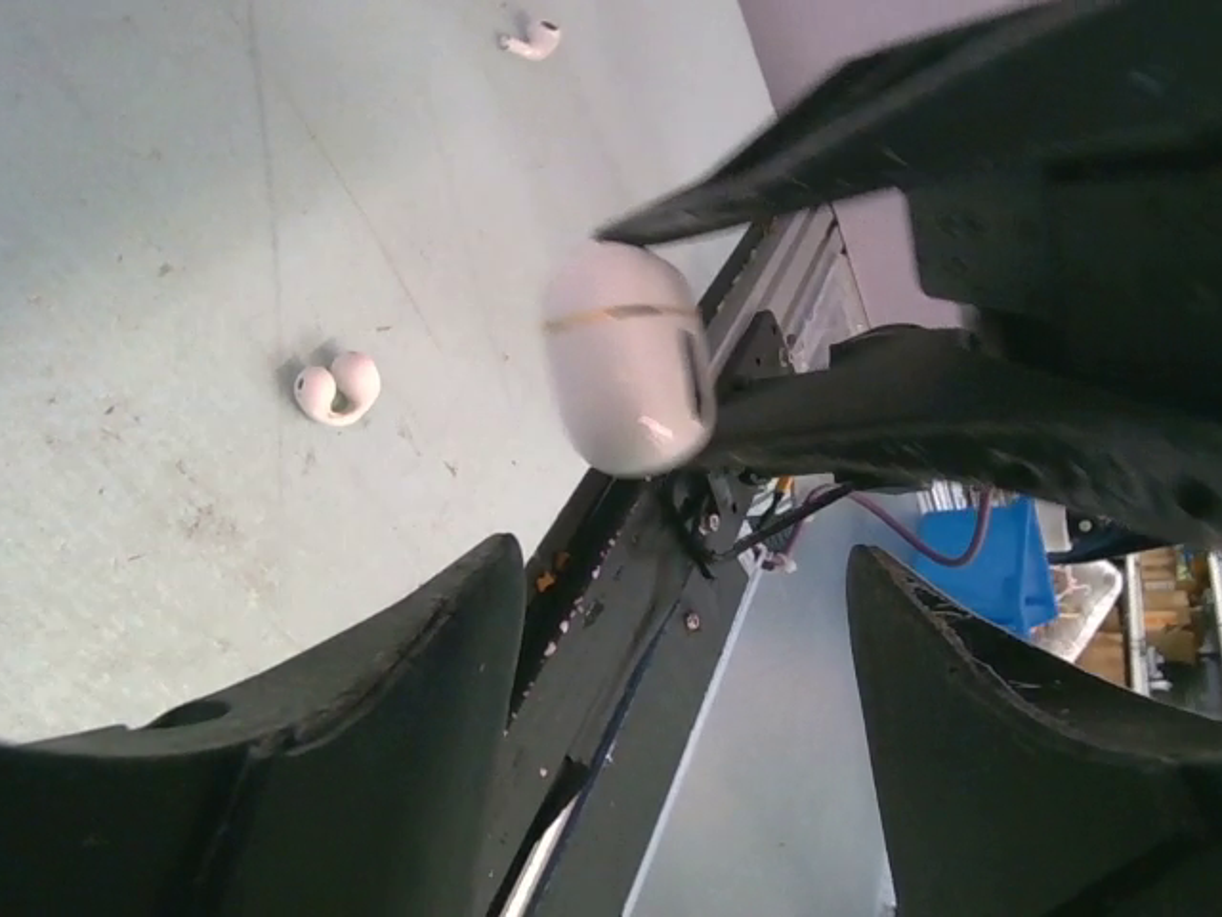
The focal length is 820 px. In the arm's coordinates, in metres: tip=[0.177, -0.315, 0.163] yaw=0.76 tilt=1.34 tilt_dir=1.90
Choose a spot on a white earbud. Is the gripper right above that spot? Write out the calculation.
White earbud: at (335, 392)
Going straight down, the gripper lands at: (188, 583)
Gap right in the picture ≈ 0.037 m
Gap up in the picture ≈ 0.063 m
Picture right, in the arm's axes = (cos(yaw), sin(yaw)) = (cos(0.76), sin(0.76)) = (0.725, 0.689)
Picture up, in the arm's axes = (-sin(yaw), cos(yaw)) = (-0.689, 0.725)
Move = gap right × picture right + gap up × picture up = 0.037 × (0.725, 0.689) + 0.063 × (-0.689, 0.725) = (-0.017, 0.071) m
New position = tip + move = (0.177, -0.315) + (-0.017, 0.071) = (0.160, -0.244) m
Distance to move = √((-0.017)² + 0.071²) = 0.073 m
Lined up (within 0.02 m)? 0.073 ≥ 0.02, so no
